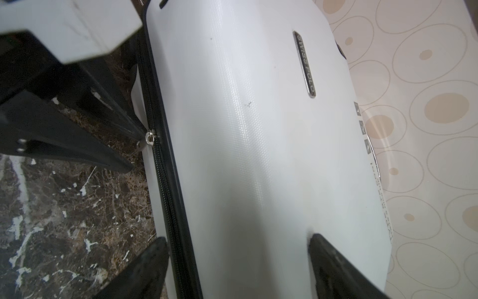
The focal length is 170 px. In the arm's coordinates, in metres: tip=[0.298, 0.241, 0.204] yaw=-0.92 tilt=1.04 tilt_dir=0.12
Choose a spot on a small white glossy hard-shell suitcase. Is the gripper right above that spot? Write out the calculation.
Small white glossy hard-shell suitcase: at (261, 170)
Spot straight below the gripper: (239, 243)
Offset right in the picture ≈ -0.003 m
Offset up in the picture ≈ 0.036 m
Picture right, in the arm's axes = (cos(yaw), sin(yaw)) = (cos(-0.92), sin(-0.92)) = (0.606, -0.796)
Picture up, in the arm's axes = (-sin(yaw), cos(yaw)) = (0.796, 0.606)
Move = offset right * picture right + offset up * picture up = -0.003 * (0.606, -0.796) + 0.036 * (0.796, 0.606) = (0.027, 0.024) m
New position = tip + move = (0.298, 0.241) + (0.027, 0.024) = (0.325, 0.265) m
Length of the move = sqrt(0.027^2 + 0.024^2) = 0.036 m
Lined up (within 0.02 m)? 0.036 >= 0.02, so no
